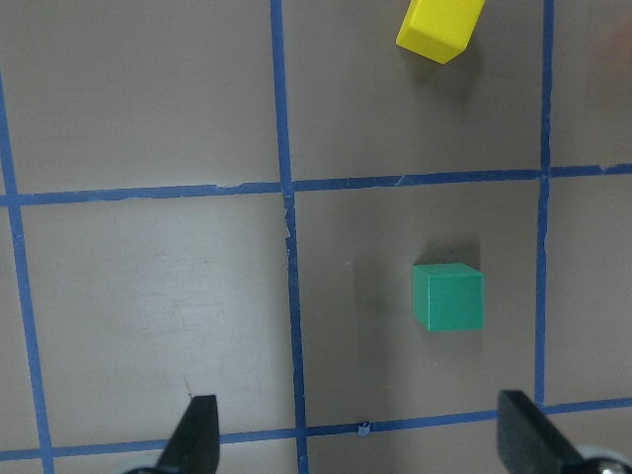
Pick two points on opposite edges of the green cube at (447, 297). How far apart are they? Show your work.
Real span ≈ 6.4 cm
Edge pixels: (412, 297), (484, 297)
Span in the image = 484 - 412 = 72 px
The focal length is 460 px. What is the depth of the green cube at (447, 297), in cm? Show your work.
Depth = focal length · real span / span in the image = 460 · 6.4 / 72 = 40.9 cm
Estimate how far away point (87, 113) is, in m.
0.393
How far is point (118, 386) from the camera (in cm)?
42.8
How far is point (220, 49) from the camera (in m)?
0.394
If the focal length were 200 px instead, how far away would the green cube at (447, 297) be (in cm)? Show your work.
Depth = focal length · real span / span in the image = 200 · 6.4 / 72 = 17.8 cm
